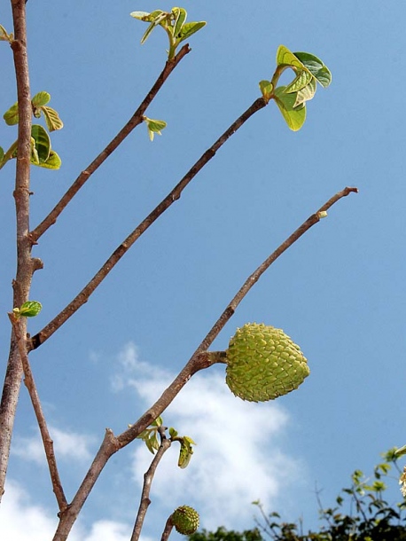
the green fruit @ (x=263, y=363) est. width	0.051 m
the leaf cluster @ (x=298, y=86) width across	0.043 m
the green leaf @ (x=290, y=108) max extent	0.031 m
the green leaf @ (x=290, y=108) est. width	0.016 m
